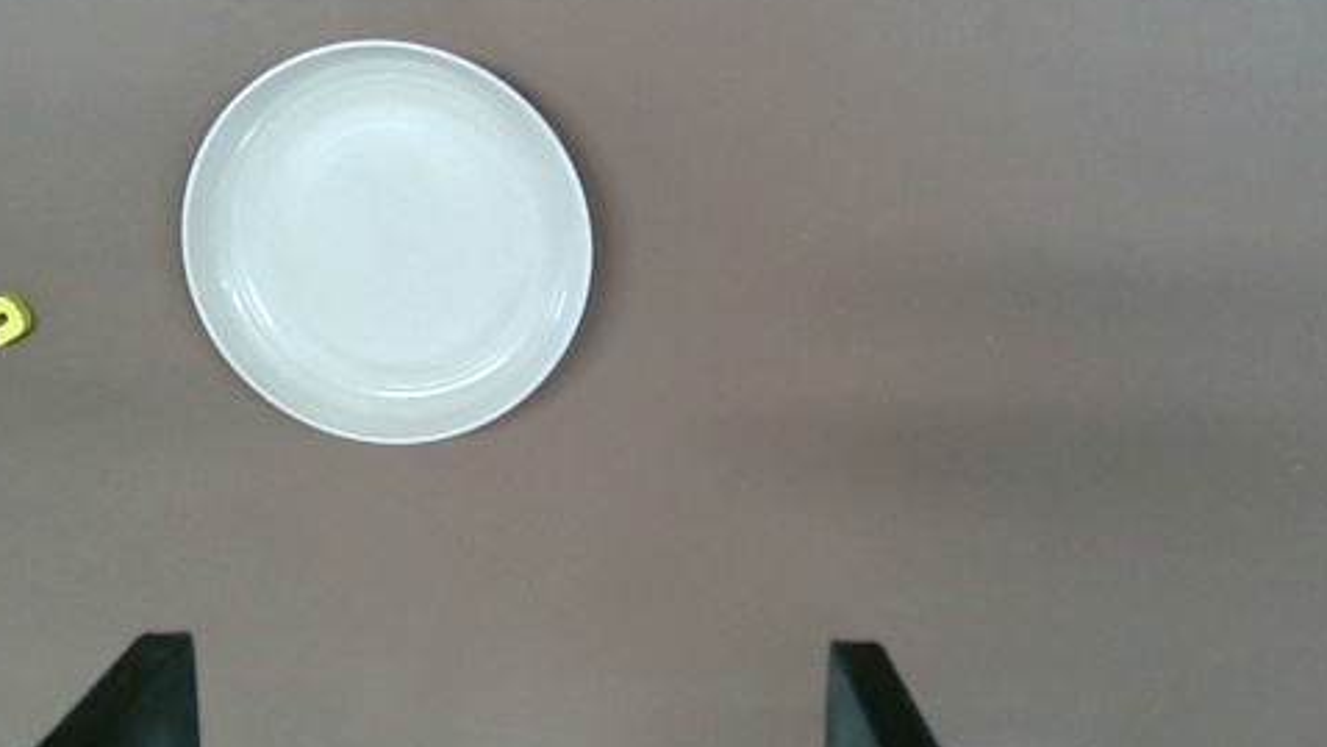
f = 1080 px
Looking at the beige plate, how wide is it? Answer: 20.0 centimeters.
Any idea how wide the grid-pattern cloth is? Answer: Not in the image.
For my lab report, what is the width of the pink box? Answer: Pink box not found.
